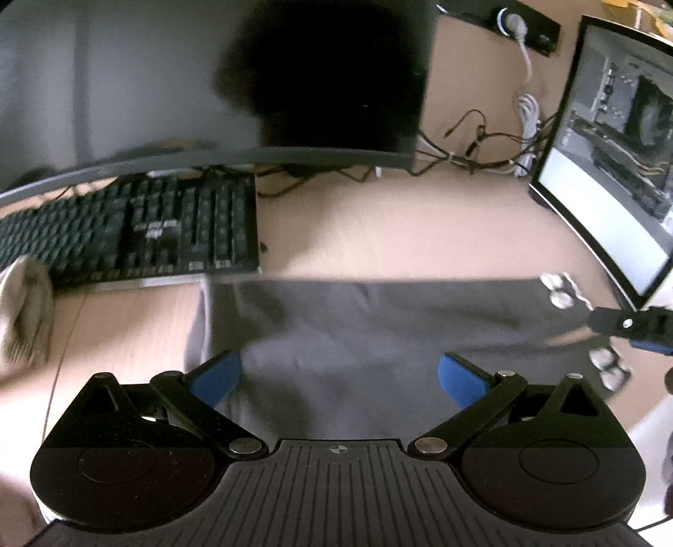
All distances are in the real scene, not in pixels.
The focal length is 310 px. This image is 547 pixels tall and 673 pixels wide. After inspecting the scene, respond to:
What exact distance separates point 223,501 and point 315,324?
0.736 ft

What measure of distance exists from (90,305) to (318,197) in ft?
1.083

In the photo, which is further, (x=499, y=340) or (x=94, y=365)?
(x=499, y=340)

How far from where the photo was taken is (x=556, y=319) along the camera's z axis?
1.009 feet

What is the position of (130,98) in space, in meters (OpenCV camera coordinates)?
(-0.216, -0.189, 0.235)

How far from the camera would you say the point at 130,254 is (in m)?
0.279

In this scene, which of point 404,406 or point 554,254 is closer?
point 404,406

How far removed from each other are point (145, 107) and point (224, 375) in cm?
29.6

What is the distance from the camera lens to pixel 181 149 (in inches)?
11.24

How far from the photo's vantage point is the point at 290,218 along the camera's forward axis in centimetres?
39.5

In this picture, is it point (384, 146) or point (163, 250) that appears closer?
point (163, 250)

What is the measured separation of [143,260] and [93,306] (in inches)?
3.20

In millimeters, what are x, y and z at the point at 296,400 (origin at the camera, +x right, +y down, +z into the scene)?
(-31, 90, 221)

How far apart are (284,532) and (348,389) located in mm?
201

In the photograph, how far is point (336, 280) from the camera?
1.033 feet

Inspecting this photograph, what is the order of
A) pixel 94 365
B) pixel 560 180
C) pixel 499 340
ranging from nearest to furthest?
pixel 94 365 < pixel 499 340 < pixel 560 180

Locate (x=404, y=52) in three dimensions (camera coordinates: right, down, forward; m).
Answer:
(0.068, -0.228, 0.251)

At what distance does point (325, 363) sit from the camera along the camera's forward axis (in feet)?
0.801

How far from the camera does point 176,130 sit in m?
0.271

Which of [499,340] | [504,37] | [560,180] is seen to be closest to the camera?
[499,340]

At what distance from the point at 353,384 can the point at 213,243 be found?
194 millimetres

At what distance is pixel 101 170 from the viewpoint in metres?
0.274

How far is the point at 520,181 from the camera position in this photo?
0.590 meters
